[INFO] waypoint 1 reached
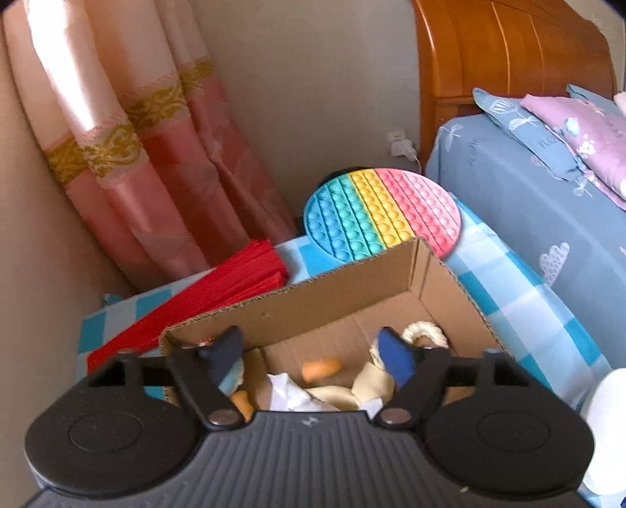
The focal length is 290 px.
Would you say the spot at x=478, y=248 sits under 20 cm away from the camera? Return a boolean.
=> false
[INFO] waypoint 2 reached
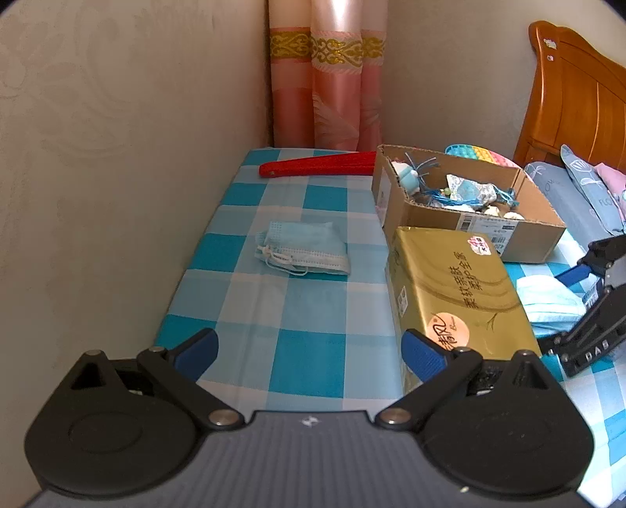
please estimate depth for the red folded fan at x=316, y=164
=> approximately 41.7 cm
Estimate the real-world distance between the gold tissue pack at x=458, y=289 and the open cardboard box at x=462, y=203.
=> approximately 15.4 cm
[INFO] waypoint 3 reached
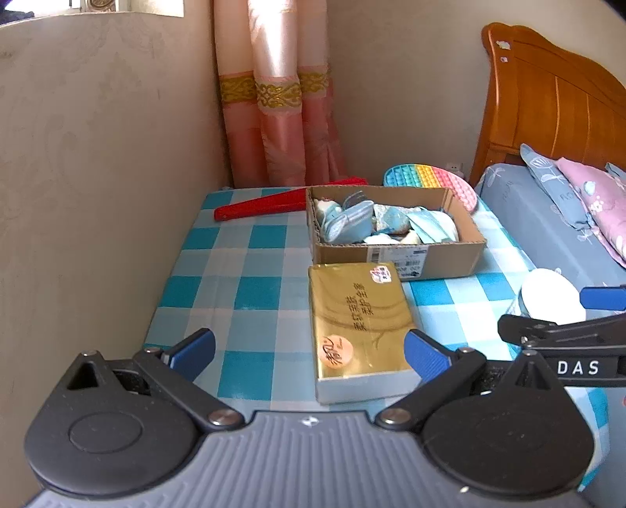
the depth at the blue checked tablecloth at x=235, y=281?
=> approximately 38.1 cm
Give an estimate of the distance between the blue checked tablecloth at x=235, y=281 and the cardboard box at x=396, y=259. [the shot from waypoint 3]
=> approximately 20.9 cm
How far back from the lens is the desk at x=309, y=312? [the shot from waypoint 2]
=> approximately 25.3 cm
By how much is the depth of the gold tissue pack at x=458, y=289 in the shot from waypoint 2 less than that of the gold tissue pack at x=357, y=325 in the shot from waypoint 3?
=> 6.3 cm
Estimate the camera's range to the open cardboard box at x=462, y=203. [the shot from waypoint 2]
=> approximately 29.8 cm
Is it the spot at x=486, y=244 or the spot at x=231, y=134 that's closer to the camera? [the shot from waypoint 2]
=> the spot at x=486, y=244
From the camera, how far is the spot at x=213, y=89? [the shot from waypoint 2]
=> approximately 29.6 cm
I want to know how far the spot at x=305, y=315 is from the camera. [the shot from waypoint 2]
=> approximately 25.0 cm
